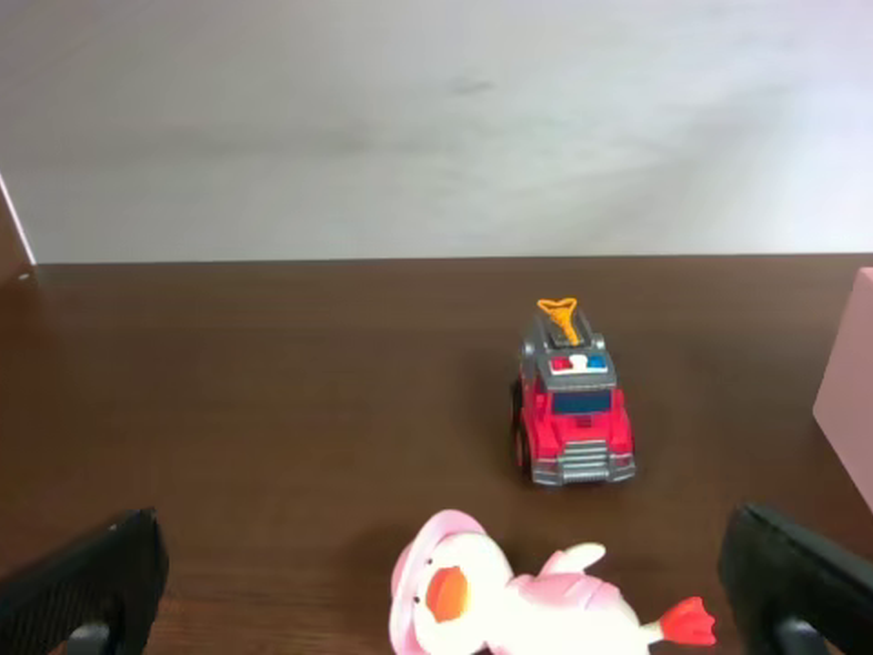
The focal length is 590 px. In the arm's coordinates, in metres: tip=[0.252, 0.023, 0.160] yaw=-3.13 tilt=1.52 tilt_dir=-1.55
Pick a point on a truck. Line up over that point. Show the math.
Truck: at (568, 412)
Going straight down, the gripper lands: below the picture
Error right in the picture ≈ 0.061 m
Error up in the picture ≈ 0.198 m
Picture right, in the arm's axes = (cos(yaw), sin(yaw)) = (cos(-3.13), sin(-3.13)) = (-1.000, -0.012)
Picture up, in the arm's axes = (-sin(yaw), cos(yaw)) = (0.012, -1.000)
Move = error right * picture right + error up * picture up = 0.061 * (-1.000, -0.012) + 0.198 * (0.012, -1.000) = (-0.059, -0.199) m
Target = tip + move = (0.252, 0.023) + (-0.059, -0.199) = (0.193, -0.176) m
Length of the move = sqrt((-0.059)^2 + (-0.199)^2) = 0.208 m
Already lined up (within 0.02 m)? 0.208 >= 0.02, so no
